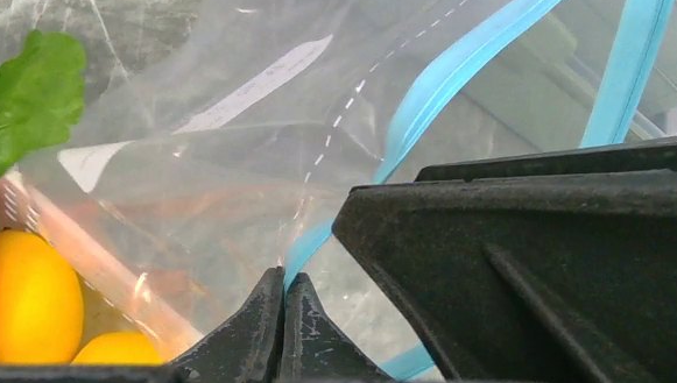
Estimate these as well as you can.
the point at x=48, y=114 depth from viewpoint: 0.235 m
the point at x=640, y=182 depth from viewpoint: 0.072 m
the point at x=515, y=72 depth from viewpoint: 0.484 m
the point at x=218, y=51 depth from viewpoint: 0.408 m
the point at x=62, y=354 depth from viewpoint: 0.245 m
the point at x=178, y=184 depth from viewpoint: 0.355 m
